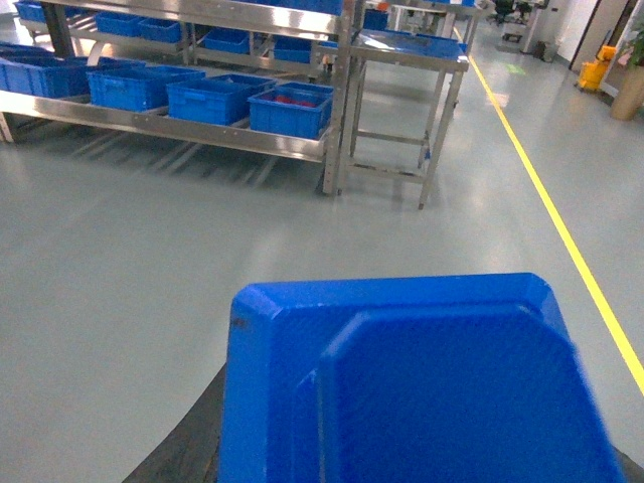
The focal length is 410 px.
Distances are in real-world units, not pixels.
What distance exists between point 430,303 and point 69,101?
8.365 ft

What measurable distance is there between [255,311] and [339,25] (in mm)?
1957

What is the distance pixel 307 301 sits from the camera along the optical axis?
2.85 inches

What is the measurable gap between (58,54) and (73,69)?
0.69 m

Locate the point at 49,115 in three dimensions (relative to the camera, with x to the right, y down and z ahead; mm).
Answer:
(-1452, -706, 2096)

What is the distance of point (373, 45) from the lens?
1932mm

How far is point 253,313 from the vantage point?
74 millimetres

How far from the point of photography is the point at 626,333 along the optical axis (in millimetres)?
1621

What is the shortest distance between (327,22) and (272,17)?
23.2 centimetres

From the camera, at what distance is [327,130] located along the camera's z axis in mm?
2175

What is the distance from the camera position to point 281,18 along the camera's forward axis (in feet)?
5.48

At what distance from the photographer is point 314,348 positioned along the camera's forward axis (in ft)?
0.24

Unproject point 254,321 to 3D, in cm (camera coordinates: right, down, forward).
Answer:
(-1.4, 1.3, 7.3)

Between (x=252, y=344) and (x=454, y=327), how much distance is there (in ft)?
0.12

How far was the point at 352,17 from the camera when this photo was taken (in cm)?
174.1

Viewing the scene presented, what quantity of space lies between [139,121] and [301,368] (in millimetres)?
2299

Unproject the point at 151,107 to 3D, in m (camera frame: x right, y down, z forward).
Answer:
(-0.950, -0.767, 2.152)

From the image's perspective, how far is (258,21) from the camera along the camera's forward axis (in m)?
1.69
